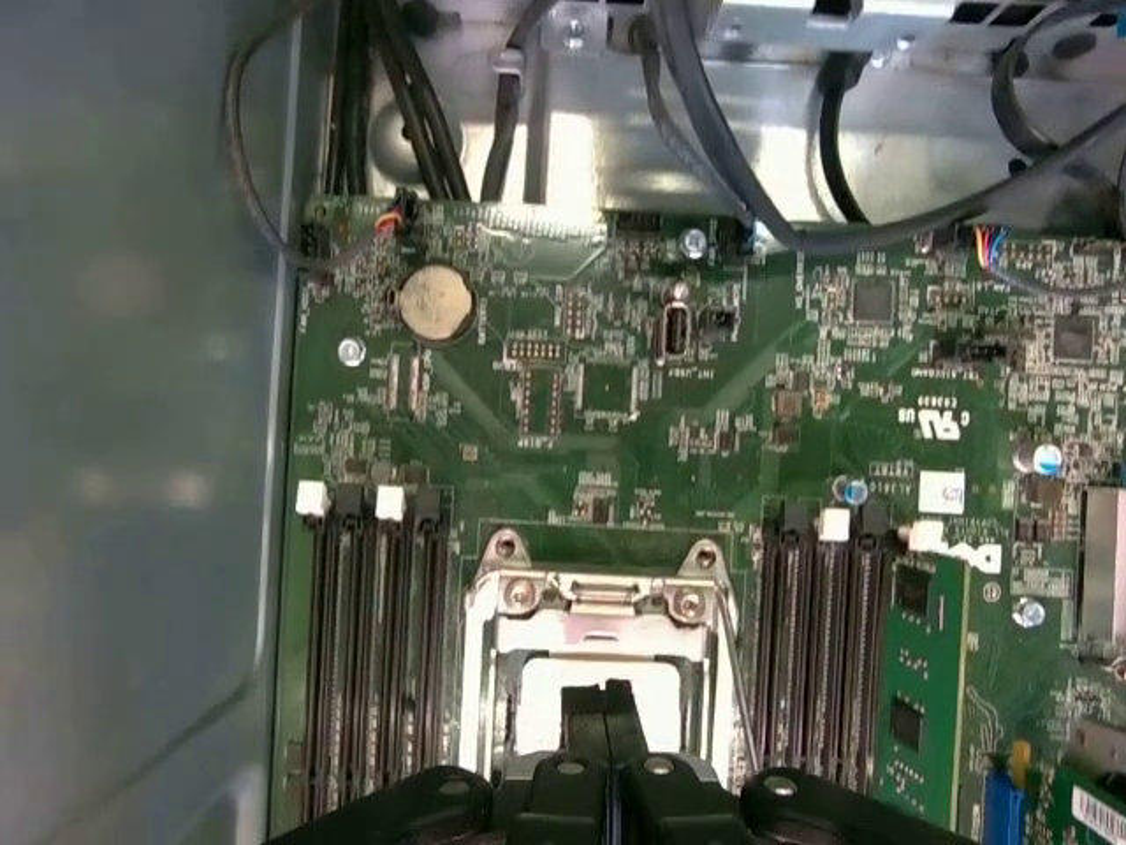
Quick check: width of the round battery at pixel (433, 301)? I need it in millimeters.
Just about 20 millimeters.
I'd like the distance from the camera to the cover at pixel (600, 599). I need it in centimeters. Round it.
It's about 19 centimeters away.
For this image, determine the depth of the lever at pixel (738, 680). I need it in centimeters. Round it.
Estimated at 19 centimeters.
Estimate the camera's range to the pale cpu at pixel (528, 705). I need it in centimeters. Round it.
About 19 centimeters from the camera.
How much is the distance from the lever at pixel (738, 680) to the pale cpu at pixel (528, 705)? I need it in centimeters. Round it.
I'd say 6 centimeters.
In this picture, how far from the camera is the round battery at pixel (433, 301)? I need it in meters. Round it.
About 0.19 meters from the camera.
